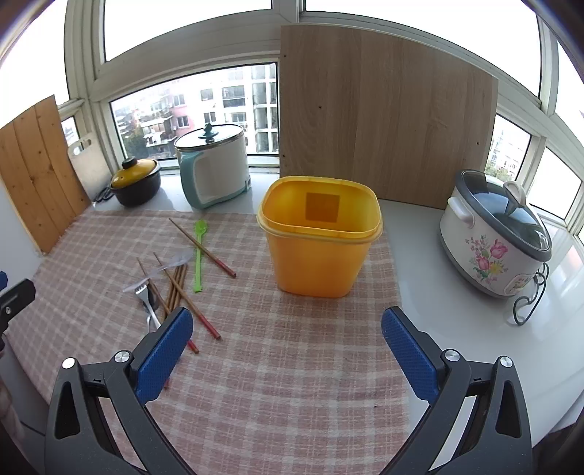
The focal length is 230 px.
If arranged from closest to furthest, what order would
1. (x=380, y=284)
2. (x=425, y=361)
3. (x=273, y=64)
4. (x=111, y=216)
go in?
1. (x=425, y=361)
2. (x=380, y=284)
3. (x=273, y=64)
4. (x=111, y=216)

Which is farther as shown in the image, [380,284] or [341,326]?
[380,284]

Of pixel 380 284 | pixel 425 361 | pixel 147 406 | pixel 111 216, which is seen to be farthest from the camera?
pixel 111 216

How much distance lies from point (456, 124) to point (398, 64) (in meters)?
0.195

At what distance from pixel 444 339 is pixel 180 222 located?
1.822ft

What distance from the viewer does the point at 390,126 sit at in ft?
1.355

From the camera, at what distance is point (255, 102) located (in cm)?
53.3

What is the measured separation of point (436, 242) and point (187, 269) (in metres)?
0.500

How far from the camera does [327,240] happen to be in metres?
0.225

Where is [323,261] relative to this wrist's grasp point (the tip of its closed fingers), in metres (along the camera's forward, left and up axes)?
(0.126, -0.040, 0.016)

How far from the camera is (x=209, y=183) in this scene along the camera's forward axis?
0.457 metres

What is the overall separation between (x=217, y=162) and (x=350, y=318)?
389mm

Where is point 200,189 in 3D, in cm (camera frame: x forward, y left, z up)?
(44.9, 18.8, 11.5)

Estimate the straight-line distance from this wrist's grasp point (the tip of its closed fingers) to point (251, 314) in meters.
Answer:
0.200

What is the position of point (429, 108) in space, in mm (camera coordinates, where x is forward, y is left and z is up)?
(363, -317, 302)

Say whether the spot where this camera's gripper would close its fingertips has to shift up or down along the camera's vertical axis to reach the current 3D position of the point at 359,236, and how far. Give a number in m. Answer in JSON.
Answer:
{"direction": "up", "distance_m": 0.043}

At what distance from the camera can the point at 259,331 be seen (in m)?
0.292

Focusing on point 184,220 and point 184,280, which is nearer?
point 184,280

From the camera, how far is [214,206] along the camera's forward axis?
1.635ft

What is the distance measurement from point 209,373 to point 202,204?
347mm

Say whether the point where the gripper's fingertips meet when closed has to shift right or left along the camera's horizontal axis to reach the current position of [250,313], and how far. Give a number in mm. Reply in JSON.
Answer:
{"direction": "left", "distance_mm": 55}

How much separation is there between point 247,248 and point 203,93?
0.487 metres

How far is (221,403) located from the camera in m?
0.216

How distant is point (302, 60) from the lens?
36.0 cm

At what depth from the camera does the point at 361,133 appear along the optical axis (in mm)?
437

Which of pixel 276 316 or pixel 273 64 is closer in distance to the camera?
pixel 276 316

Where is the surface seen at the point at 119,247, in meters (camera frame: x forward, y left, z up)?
(0.406, 0.381, -0.011)
